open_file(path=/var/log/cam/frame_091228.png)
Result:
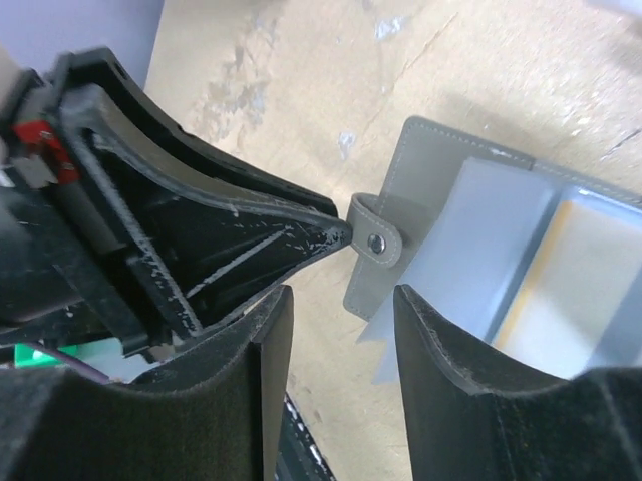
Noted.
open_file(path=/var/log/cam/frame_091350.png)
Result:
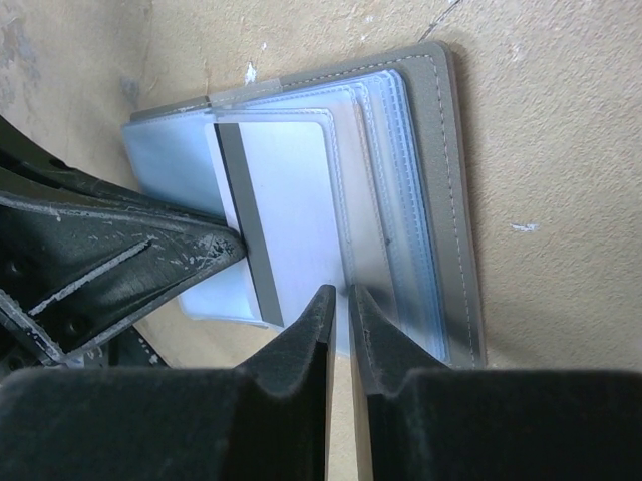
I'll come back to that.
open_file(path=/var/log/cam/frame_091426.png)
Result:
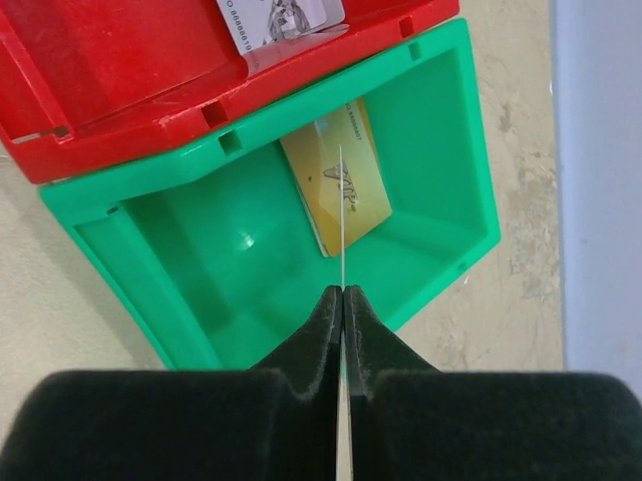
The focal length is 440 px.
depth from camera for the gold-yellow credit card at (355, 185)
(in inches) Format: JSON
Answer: {"answer_in": 10.4}
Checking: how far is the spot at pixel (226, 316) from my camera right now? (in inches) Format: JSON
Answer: {"answer_in": 9.5}
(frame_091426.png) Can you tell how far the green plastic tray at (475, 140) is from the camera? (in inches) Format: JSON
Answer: {"answer_in": 8.2}
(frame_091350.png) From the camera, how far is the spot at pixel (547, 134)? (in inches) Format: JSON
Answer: {"answer_in": 4.1}
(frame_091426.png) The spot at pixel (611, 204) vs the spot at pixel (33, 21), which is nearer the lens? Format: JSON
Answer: {"answer": "spot at pixel (33, 21)"}
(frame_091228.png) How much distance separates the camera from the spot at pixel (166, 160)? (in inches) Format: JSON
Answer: {"answer_in": 5.9}
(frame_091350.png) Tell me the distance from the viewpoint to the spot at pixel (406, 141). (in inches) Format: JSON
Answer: {"answer_in": 4.6}
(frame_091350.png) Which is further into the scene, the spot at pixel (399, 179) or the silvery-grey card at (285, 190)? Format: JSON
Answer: {"answer": "silvery-grey card at (285, 190)"}
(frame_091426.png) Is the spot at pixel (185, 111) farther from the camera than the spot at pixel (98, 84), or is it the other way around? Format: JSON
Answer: {"answer": "spot at pixel (98, 84)"}
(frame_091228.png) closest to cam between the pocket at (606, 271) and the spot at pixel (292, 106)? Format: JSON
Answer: {"answer": "pocket at (606, 271)"}
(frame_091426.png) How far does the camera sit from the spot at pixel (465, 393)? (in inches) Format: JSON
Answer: {"answer_in": 1.3}
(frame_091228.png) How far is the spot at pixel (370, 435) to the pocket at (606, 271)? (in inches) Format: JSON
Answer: {"answer_in": 6.8}
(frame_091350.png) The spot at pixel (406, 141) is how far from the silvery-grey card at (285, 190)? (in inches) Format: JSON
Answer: {"answer_in": 2.0}
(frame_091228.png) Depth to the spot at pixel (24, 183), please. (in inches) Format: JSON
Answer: {"answer_in": 4.9}
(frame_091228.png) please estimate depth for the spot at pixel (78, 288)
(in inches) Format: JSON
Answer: {"answer_in": 5.8}
